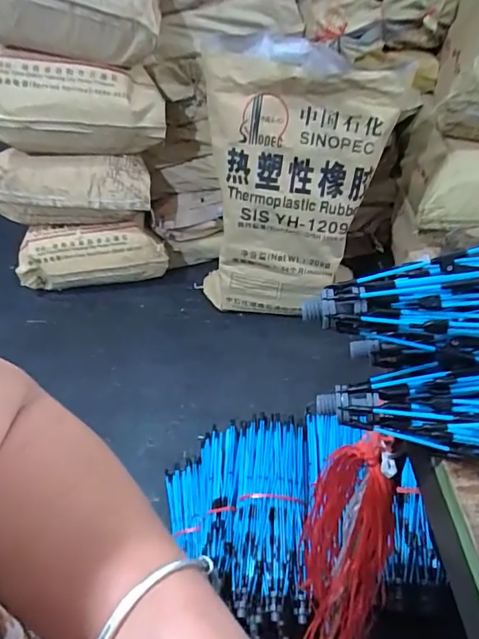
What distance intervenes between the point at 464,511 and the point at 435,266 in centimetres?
13.8

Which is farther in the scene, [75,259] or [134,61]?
[75,259]

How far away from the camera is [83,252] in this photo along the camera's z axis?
1.690 metres

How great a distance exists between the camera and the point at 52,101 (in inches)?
56.18

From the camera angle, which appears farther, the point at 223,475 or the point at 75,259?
the point at 75,259

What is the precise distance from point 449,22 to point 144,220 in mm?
1129

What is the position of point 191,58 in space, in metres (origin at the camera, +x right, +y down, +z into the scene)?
(-0.146, -0.795, 1.489)

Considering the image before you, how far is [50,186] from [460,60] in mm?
1295

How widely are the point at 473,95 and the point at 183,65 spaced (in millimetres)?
863

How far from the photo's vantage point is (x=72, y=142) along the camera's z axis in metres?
1.466

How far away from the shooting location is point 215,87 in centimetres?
122.3

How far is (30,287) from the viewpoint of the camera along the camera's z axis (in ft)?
5.871

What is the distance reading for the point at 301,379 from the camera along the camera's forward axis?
55.55 inches

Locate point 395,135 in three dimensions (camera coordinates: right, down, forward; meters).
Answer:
(0.492, -0.582, 1.541)

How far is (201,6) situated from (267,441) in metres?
1.284

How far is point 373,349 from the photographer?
340mm

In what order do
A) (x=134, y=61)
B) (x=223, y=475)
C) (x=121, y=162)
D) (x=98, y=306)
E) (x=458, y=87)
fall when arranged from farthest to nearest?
(x=98, y=306)
(x=121, y=162)
(x=134, y=61)
(x=458, y=87)
(x=223, y=475)

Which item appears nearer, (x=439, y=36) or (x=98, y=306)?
(x=439, y=36)

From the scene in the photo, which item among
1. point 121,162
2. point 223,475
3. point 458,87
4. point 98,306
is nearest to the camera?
point 223,475

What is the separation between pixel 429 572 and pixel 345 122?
94.9 cm

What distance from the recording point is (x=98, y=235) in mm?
1678

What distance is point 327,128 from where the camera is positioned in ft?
3.850

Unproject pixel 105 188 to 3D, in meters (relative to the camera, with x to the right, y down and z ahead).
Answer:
(-0.430, -0.422, 1.568)
